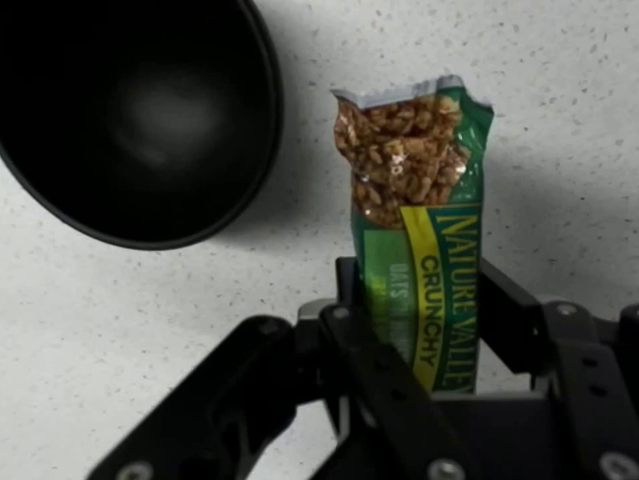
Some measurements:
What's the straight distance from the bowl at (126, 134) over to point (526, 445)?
22.3 cm
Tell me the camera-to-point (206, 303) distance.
29.1 cm
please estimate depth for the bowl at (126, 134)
24.2 cm
